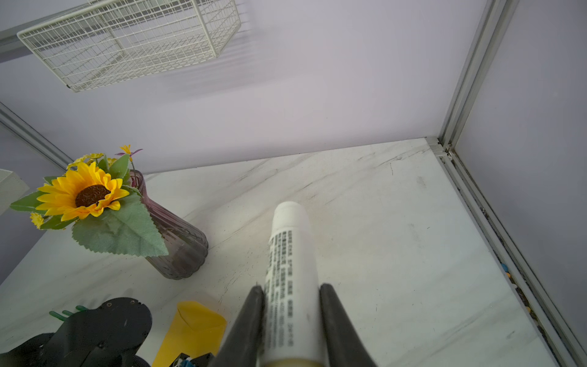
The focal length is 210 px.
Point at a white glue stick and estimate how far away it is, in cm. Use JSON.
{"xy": [292, 347], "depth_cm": 6.3}
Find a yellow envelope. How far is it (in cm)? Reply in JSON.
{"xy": [194, 334], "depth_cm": 36.1}
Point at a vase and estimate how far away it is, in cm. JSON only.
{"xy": [186, 242], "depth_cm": 39.5}
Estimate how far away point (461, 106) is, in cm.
46.9
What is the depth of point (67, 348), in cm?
17.5
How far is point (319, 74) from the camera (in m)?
0.466
